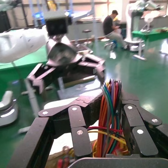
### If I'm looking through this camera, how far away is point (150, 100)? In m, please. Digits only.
2.03

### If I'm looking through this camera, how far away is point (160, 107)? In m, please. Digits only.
1.87

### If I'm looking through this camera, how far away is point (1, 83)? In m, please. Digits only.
1.63

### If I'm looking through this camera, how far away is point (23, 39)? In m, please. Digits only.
0.57

